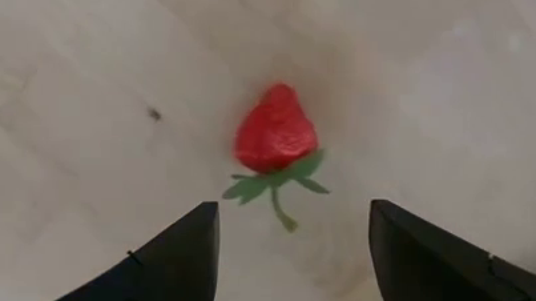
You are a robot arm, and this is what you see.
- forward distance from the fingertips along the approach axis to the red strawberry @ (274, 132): 6 cm.
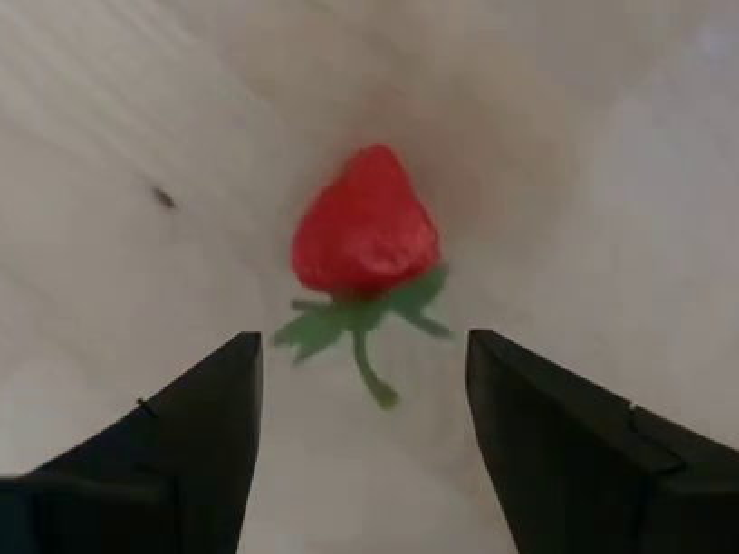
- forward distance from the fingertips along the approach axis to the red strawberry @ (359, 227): 2 cm.
